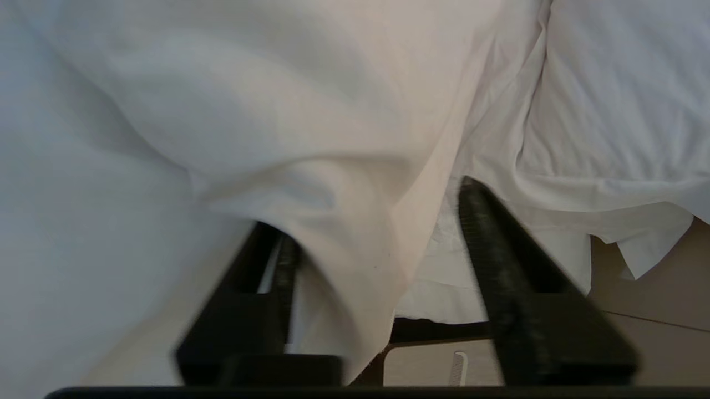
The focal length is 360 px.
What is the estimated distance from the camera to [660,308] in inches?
22.73

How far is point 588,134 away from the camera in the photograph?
1.146 feet

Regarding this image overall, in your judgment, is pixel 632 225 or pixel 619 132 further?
pixel 632 225

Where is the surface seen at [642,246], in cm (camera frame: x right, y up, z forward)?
(44.9, -7.3, 55.8)

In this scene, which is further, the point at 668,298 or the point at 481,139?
the point at 668,298

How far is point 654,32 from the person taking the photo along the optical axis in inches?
12.63

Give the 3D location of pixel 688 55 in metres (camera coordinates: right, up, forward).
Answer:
(0.288, 0.126, 0.309)

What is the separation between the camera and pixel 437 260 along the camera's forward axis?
425mm

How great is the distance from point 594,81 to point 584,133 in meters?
0.050

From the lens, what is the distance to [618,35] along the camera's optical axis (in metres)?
0.336

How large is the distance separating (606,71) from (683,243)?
387 millimetres

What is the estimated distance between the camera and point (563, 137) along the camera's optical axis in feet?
1.179

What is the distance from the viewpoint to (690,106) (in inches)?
12.23

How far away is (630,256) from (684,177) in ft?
0.966

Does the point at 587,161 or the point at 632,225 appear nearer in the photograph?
the point at 587,161

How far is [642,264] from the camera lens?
0.574m

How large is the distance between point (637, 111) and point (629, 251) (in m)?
0.339
